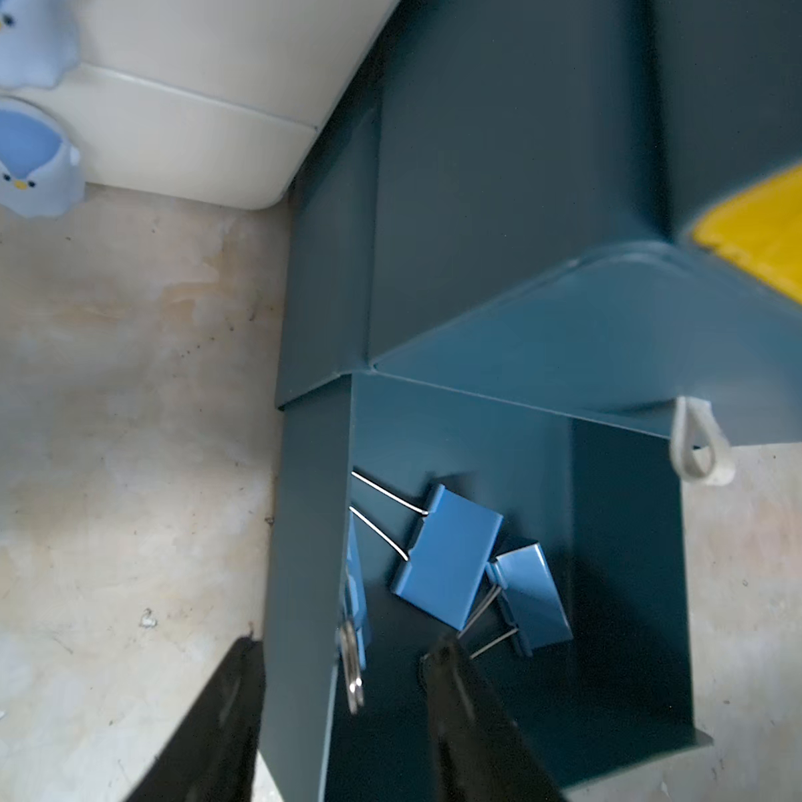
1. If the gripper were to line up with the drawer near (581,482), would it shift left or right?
Right
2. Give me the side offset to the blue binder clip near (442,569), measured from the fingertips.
3.9 cm right
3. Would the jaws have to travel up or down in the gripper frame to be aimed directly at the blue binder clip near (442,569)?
Down
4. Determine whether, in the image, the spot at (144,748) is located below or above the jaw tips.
Below
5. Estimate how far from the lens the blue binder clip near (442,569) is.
19.8 cm
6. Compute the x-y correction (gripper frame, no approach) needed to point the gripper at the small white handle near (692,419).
9.5 cm right / 2.8 cm up
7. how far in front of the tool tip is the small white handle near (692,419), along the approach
4.7 cm
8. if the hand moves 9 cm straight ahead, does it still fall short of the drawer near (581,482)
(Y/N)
Y
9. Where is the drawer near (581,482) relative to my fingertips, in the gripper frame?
13.1 cm right / 6.6 cm down / 14.7 cm forward
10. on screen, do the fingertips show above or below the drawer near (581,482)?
Below
